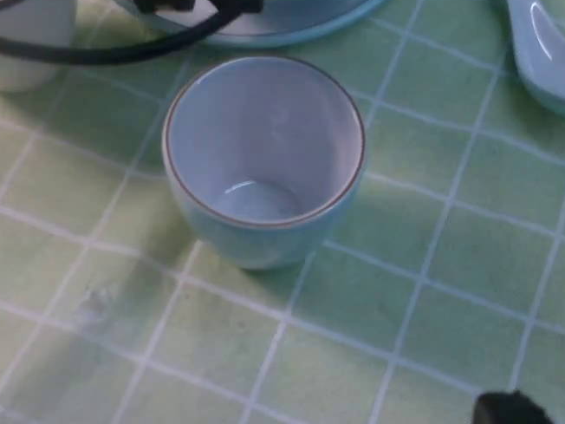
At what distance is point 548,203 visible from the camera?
362mm

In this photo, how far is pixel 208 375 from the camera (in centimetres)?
32.1

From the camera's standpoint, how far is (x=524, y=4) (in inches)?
15.68

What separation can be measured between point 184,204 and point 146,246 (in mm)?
69

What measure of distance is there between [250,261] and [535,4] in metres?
0.205

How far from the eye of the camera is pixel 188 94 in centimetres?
29.0

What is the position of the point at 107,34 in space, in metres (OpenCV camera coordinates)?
(-0.087, -0.088, 0.392)

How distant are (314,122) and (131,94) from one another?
10.8cm

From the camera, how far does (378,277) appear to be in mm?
343

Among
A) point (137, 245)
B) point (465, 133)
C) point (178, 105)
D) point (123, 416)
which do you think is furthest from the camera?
point (465, 133)

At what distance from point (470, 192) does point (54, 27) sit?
0.646 feet

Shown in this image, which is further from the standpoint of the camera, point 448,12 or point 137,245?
point 448,12

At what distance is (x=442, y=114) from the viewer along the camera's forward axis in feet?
1.248

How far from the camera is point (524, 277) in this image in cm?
34.6

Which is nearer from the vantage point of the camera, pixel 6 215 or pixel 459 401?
pixel 459 401

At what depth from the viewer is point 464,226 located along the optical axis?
35.5 centimetres

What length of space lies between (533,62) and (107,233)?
0.713ft

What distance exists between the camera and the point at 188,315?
1.088 feet

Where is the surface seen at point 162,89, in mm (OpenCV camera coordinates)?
(-58, -59, 380)

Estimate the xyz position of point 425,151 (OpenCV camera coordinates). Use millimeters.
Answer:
(67, -28, 371)

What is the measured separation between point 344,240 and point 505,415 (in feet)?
0.831

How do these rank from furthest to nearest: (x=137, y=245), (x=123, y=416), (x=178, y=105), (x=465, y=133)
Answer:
(x=465, y=133) → (x=137, y=245) → (x=123, y=416) → (x=178, y=105)
